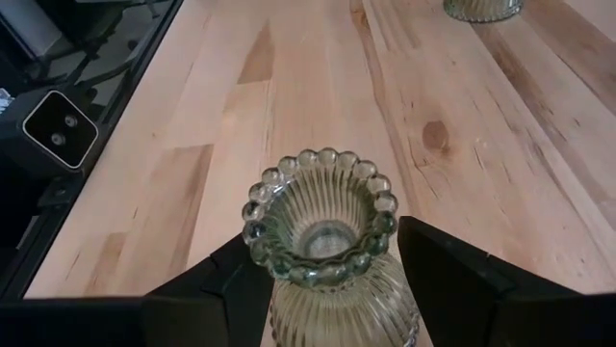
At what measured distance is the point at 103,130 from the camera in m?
0.25

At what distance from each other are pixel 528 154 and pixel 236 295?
19.9cm

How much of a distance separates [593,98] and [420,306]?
221mm

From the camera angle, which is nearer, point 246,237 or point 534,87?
point 246,237

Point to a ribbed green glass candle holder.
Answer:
(320, 253)

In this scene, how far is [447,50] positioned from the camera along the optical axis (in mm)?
270

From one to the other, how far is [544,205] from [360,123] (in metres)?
0.12

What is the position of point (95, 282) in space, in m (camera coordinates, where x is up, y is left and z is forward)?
(-0.063, 0.129, 0.181)

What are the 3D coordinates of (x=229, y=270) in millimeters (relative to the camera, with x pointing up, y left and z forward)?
(-20, 18, 66)

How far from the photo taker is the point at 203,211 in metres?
0.20

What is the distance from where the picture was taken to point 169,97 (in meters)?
0.29

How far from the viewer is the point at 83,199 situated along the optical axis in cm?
22.4

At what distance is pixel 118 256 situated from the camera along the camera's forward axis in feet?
0.62

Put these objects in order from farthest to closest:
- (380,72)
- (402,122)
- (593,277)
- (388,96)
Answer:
(380,72)
(388,96)
(402,122)
(593,277)

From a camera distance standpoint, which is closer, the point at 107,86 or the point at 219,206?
the point at 219,206

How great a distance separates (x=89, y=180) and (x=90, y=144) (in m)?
0.03

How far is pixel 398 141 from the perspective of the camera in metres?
0.21

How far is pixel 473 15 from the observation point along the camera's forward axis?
28.8cm
